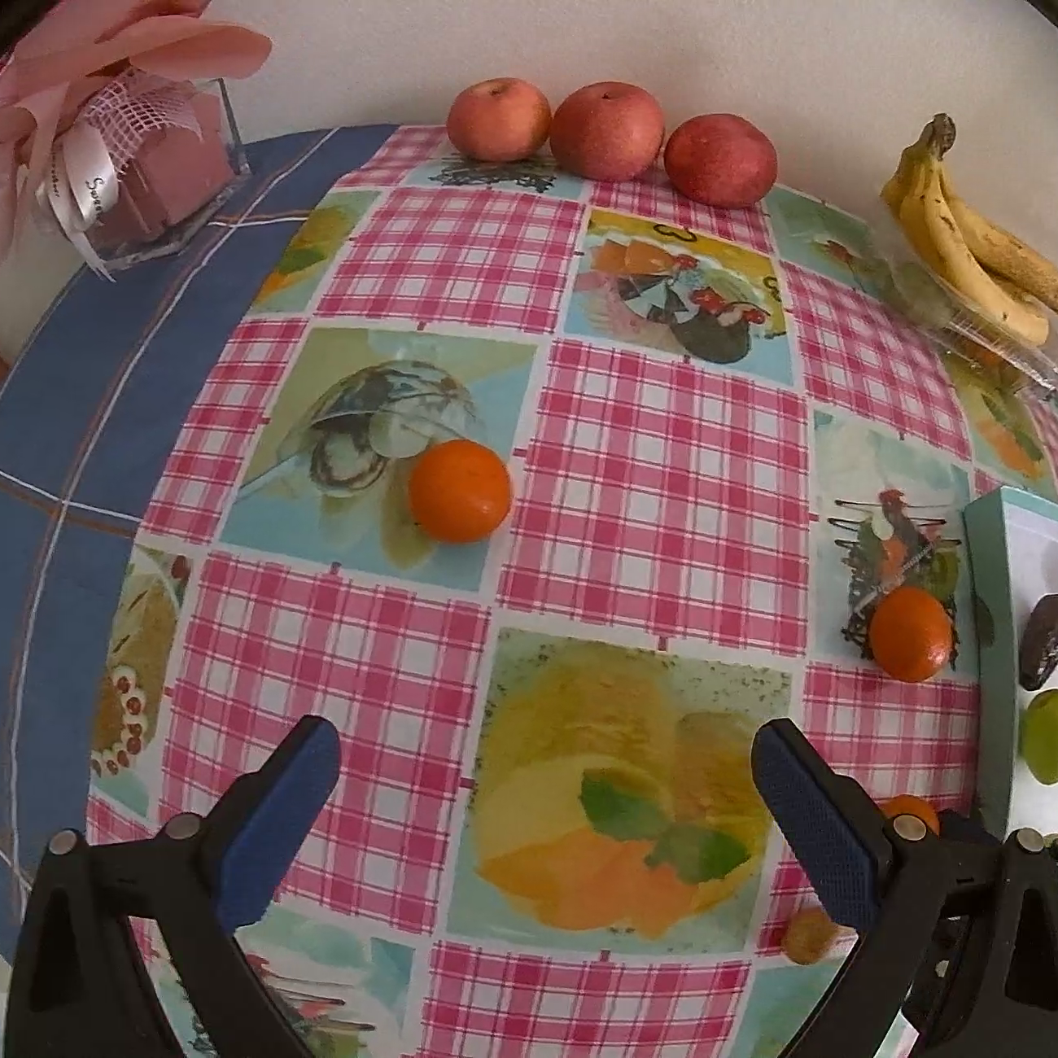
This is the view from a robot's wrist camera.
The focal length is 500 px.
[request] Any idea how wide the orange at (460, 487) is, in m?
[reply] 0.035 meters, roughly.
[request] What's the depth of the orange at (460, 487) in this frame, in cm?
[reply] Roughly 16.1 centimeters.
